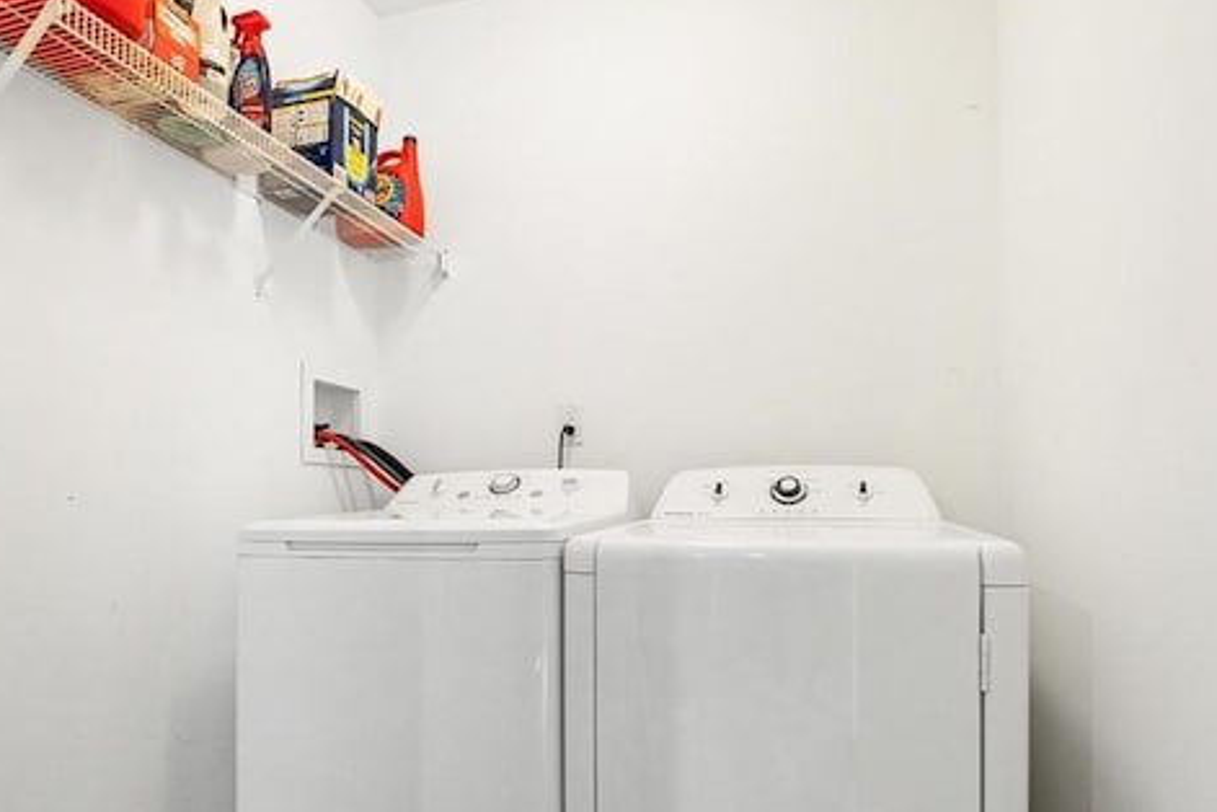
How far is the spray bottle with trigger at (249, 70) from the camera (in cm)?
142.5
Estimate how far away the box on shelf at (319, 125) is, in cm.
157.5
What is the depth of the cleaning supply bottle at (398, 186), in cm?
191.3
